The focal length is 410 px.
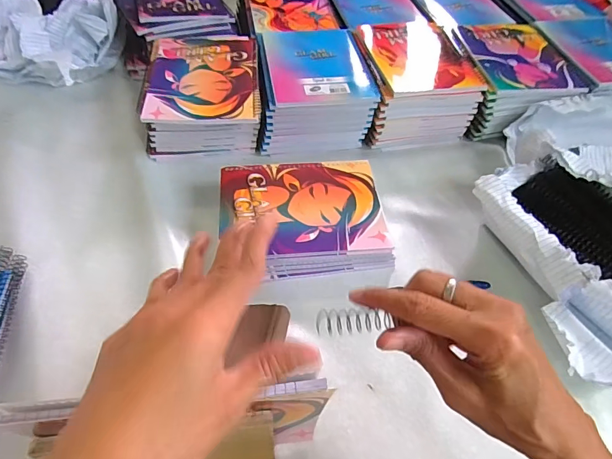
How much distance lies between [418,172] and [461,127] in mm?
110

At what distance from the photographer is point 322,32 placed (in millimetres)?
694

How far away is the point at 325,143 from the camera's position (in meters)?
0.63

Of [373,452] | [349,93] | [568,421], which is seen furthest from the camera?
[349,93]

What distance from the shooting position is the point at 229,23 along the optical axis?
72.9cm

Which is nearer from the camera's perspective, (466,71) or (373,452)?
(373,452)

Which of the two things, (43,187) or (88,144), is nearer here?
(43,187)

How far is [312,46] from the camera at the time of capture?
657 millimetres

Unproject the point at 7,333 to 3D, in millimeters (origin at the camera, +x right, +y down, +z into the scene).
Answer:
(-305, 106, 414)

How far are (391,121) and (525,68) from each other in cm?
23.8

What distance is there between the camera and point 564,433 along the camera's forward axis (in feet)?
0.70

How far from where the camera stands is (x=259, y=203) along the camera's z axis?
49.9 cm

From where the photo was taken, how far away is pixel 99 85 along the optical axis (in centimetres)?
71.0

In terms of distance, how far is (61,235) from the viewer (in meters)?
0.50

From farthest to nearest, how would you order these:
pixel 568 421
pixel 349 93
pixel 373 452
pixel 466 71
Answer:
pixel 466 71, pixel 349 93, pixel 373 452, pixel 568 421

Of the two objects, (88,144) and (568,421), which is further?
(88,144)

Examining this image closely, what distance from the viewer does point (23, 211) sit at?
0.52 metres

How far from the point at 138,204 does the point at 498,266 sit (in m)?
0.48

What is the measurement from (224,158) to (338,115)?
18.0 centimetres

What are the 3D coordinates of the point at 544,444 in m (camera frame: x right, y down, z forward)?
(0.123, 0.111, 0.209)

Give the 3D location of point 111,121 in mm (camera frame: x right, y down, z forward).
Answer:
(-312, -174, 652)

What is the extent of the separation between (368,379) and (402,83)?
0.42m

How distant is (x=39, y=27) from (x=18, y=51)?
50 mm
